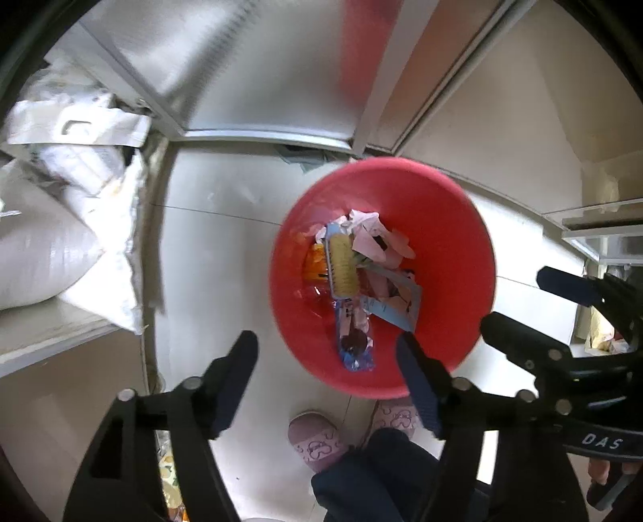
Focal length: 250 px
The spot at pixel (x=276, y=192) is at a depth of 36 cm.
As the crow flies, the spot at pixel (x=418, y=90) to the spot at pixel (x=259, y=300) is 35 cm.
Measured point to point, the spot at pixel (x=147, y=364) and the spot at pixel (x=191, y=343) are 12 cm apart.
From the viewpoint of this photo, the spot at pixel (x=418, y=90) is 19 cm away.
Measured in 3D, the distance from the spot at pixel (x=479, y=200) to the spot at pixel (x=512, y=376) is 39 cm.
